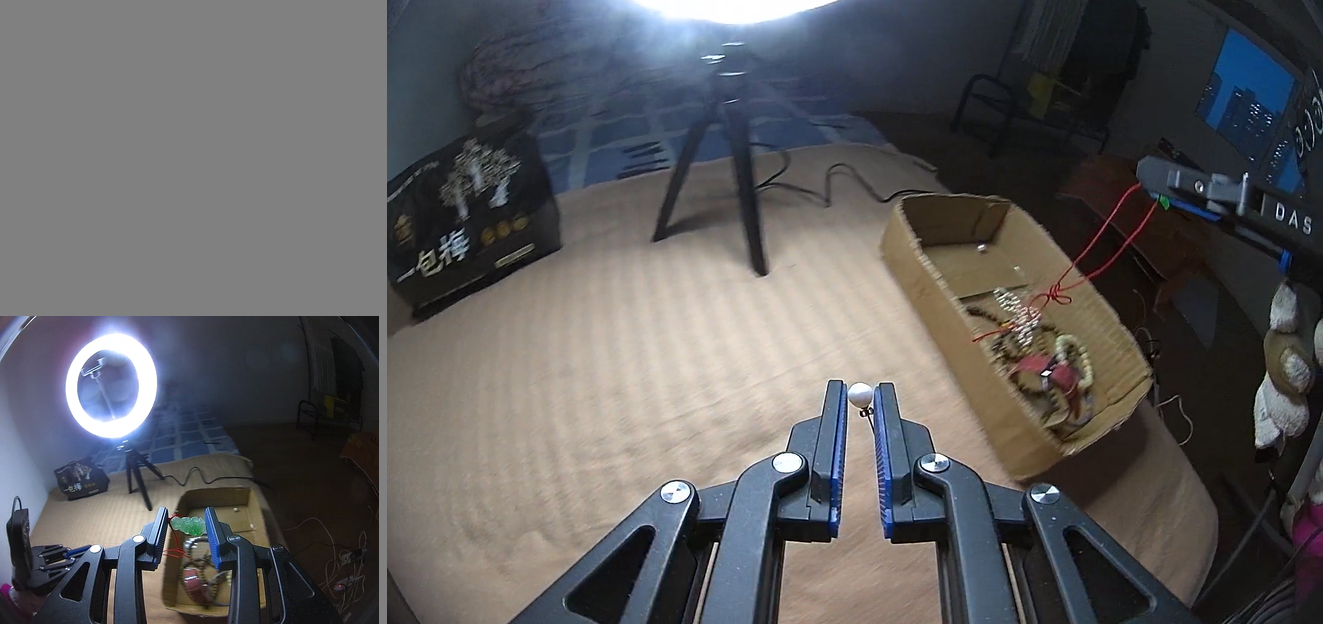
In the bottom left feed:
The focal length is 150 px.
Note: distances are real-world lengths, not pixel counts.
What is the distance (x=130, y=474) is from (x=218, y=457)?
31.9 centimetres

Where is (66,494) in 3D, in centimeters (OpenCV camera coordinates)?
(-52.2, 9.1, 47.4)

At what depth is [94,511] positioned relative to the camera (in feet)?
1.41

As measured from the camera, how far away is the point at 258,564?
6.1 centimetres

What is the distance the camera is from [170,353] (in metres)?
1.07

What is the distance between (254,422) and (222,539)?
1758 millimetres

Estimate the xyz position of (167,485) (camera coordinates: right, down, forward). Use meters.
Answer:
(-0.064, 0.041, 0.474)

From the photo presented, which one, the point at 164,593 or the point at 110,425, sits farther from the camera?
the point at 110,425

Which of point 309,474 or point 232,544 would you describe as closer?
point 232,544

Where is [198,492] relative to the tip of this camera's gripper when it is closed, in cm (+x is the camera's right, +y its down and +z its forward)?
(2.8, 0.8, 21.2)

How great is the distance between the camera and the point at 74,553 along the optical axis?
17.0 cm

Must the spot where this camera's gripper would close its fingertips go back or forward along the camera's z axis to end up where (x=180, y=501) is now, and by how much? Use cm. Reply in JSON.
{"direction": "forward", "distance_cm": 19.8}

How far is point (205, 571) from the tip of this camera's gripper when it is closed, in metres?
0.19

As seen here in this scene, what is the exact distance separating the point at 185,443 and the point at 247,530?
0.53m

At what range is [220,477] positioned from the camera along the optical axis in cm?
45.0

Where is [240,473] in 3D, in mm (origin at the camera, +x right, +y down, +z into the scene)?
(180, 0, 456)

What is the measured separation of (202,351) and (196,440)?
1.09m

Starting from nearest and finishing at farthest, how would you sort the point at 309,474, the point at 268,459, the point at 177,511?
the point at 177,511, the point at 309,474, the point at 268,459

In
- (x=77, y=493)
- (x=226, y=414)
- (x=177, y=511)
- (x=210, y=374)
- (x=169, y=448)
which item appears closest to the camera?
(x=177, y=511)

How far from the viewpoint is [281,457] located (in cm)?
99.0

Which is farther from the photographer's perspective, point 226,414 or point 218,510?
point 226,414

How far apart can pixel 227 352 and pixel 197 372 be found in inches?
15.60

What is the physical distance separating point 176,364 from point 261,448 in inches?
44.94

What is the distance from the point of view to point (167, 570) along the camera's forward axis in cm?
20.8

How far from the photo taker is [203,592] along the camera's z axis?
17.2 cm

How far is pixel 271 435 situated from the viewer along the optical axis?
1.28m

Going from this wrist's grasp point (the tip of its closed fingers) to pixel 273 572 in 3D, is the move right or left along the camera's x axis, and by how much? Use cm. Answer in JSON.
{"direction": "right", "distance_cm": 4.2}
